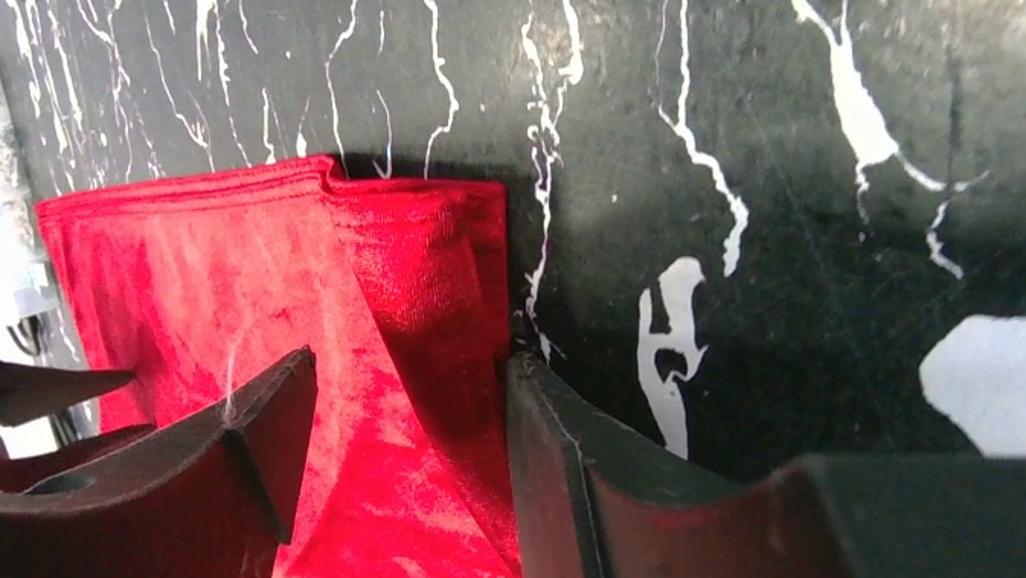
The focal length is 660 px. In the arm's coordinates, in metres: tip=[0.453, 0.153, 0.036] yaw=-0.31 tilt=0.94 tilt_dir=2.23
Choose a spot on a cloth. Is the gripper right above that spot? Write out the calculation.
Cloth: pixel (235, 266)
Going straight down, the gripper lands at: (423, 357)
Error right in the picture ≈ -0.121 m
Error up in the picture ≈ -0.015 m, after correcting for the viewing angle (in raw pixels, the point is above the landing spot)
Picture right, in the arm's axes = (cos(yaw), sin(yaw)) = (cos(-0.31), sin(-0.31)) = (0.952, -0.305)
Picture up, in the arm's axes = (-sin(yaw), cos(yaw)) = (0.305, 0.952)
Move = error right * picture right + error up * picture up = -0.121 * (0.952, -0.305) + (-0.015) * (0.305, 0.952) = (-0.120, 0.023) m
Goal = tip + move = (0.453, 0.153) + (-0.120, 0.023) = (0.333, 0.176) m
Length of the move = sqrt((-0.120)^2 + 0.023^2) = 0.122 m
Lined up (within 0.02 m)? 0.122 >= 0.02, so no
